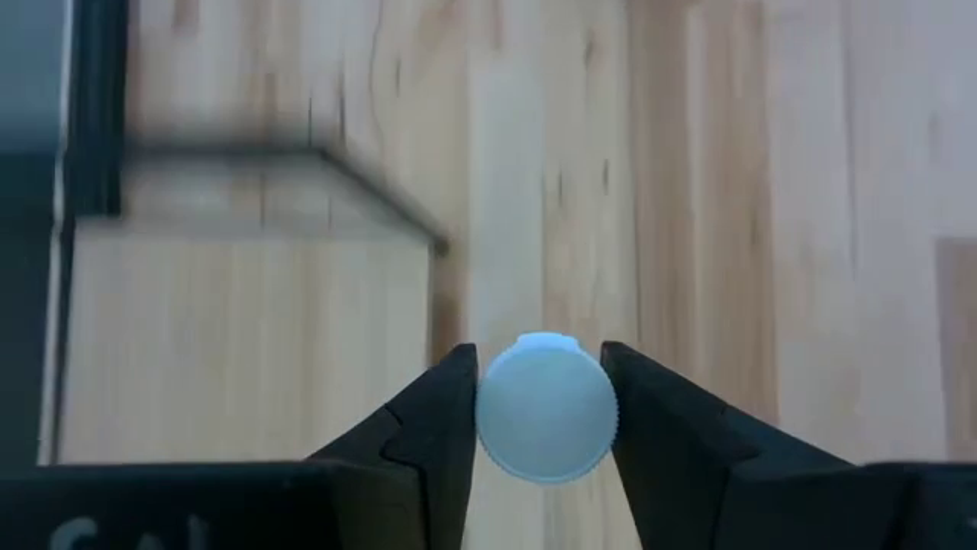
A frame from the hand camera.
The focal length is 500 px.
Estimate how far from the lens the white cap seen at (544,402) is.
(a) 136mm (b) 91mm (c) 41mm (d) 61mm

(b) 91mm

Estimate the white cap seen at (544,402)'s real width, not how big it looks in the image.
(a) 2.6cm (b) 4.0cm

(a) 2.6cm

